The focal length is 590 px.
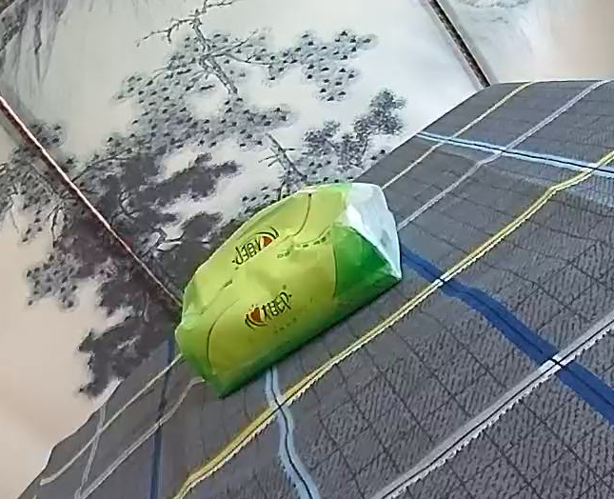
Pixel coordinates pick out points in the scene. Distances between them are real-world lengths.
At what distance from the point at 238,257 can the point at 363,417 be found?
0.507 ft

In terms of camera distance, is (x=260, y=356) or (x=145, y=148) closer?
(x=260, y=356)

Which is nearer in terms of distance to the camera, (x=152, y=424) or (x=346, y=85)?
(x=152, y=424)

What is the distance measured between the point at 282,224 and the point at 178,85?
0.401m

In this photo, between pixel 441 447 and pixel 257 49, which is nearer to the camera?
pixel 441 447

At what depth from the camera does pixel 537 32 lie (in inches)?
30.11

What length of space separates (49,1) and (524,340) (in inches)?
26.59

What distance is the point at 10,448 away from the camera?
28.84 inches

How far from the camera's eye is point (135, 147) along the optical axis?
68.2 cm

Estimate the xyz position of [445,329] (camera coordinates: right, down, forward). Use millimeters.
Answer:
(61, 34, 250)

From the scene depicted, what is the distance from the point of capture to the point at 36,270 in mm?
687

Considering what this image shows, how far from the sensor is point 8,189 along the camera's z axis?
659 mm

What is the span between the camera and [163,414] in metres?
0.415

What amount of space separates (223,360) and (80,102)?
460mm

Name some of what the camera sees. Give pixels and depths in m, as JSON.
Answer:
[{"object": "green tissue pack", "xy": [296, 283], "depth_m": 0.320}, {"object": "painted folding screen", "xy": [58, 35], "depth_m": 0.634}]

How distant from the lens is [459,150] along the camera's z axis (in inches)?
17.92

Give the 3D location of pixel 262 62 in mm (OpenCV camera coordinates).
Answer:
(-63, -232, 702)

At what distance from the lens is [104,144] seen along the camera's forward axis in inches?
26.44
